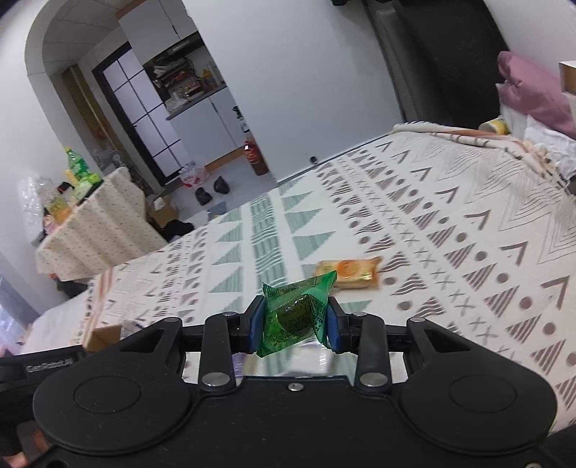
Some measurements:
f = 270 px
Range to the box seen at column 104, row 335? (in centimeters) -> 36.0 centimeters.
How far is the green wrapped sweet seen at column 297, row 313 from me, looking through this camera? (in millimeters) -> 125 millimeters.
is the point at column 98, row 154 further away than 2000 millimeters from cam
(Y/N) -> Y.
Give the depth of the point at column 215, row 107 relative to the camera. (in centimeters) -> 237.1 centimeters.
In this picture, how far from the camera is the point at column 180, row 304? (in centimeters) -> 48.5 centimeters.
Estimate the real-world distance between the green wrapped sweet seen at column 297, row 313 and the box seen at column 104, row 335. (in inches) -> 17.0 inches.
